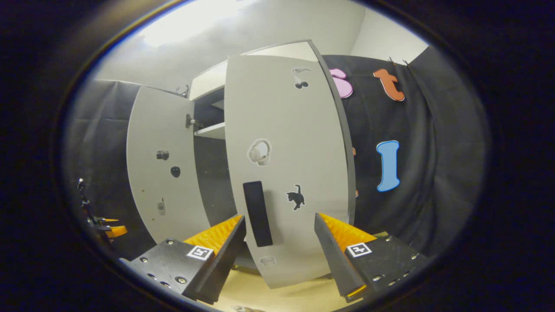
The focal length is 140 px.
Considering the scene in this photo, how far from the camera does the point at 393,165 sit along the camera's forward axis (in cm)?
58.5

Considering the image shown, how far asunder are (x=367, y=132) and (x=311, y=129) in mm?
535

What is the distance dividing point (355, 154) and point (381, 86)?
540mm

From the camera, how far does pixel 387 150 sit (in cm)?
59.1

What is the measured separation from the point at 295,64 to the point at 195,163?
1.555 feet

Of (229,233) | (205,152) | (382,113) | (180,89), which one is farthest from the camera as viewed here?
(180,89)

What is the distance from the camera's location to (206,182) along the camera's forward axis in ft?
1.566

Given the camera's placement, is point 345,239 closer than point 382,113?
Yes

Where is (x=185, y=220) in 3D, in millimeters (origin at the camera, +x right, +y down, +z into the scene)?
(-298, 222, 333)

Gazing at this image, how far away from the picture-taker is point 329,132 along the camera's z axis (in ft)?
0.936

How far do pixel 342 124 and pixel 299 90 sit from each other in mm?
134

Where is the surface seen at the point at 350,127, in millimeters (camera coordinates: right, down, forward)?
(377, -191, 635)

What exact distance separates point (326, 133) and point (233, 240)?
0.903ft

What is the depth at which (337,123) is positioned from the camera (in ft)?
0.957

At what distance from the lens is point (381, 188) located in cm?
61.5

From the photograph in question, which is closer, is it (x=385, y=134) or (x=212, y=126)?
(x=212, y=126)

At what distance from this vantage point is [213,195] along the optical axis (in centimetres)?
50.8

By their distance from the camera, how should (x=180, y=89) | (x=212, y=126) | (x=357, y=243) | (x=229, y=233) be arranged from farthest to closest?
(x=180, y=89), (x=212, y=126), (x=229, y=233), (x=357, y=243)

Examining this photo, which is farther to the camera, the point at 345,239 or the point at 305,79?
the point at 305,79

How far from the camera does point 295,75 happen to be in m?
0.272

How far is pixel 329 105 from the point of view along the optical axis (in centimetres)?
29.0

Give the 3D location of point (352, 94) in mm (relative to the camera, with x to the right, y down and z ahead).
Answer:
(416, -412, 613)

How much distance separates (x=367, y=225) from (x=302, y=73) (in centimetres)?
95.1
